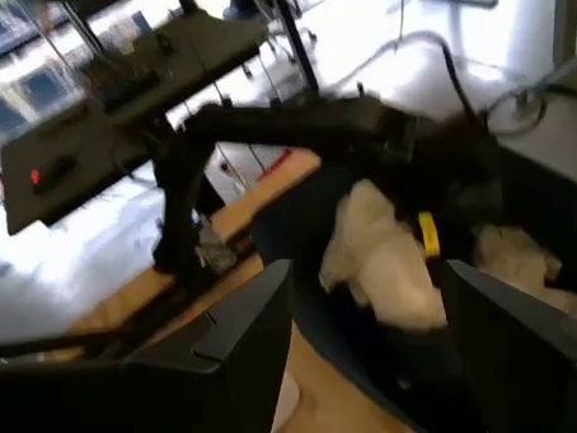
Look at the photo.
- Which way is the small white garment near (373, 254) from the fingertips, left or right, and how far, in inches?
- Lining my fingers up with the small white garment near (373, 254) takes a sideways move of 1.3 in to the right.
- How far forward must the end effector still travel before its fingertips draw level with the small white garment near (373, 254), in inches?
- The approach depth from the fingertips to the small white garment near (373, 254) is about 11.8 in.
